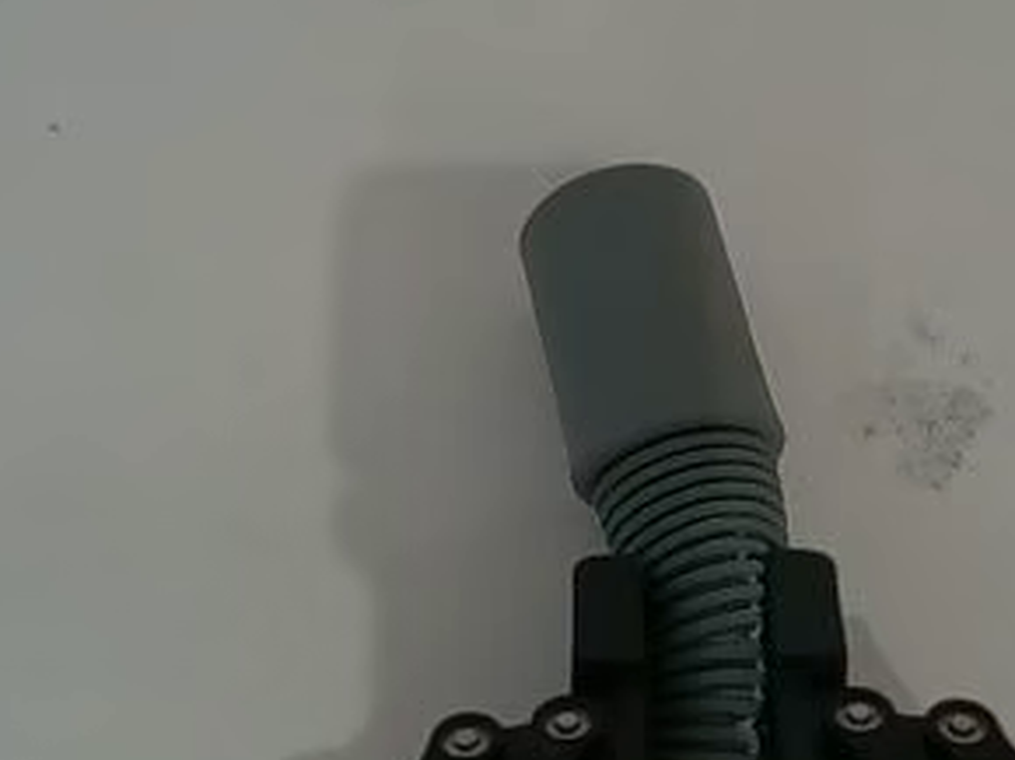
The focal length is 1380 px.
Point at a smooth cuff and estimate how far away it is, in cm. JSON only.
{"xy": [645, 323], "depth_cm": 18.2}
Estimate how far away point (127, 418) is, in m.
0.215
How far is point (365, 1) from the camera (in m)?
0.242
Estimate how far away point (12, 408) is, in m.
0.216
